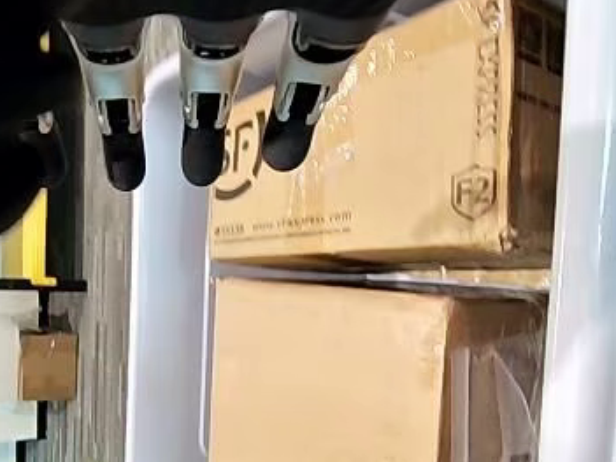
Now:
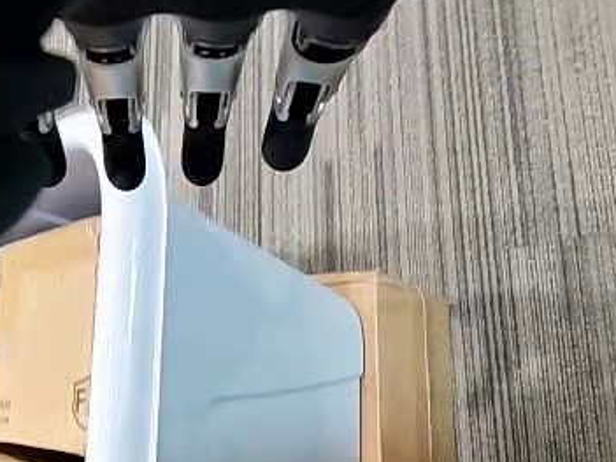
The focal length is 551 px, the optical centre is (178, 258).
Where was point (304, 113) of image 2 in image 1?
on the gripper
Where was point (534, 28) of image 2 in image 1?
out of view
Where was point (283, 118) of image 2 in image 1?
on the gripper
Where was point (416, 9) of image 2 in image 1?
out of view
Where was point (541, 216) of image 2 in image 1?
out of view
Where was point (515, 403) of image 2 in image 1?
out of view
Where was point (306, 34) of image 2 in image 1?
on the gripper
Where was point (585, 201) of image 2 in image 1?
out of view
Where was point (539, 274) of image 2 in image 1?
out of view
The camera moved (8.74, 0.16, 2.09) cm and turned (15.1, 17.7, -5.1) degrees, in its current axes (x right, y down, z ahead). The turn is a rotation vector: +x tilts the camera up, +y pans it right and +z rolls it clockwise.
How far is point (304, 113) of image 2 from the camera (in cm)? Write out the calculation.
Match in image 1: it moves with the camera, so can't triangulate
Depth ≈ 14.3 cm
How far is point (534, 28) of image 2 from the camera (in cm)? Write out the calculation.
Match in image 1: out of view, so can't triangulate
Depth ≈ 54.2 cm
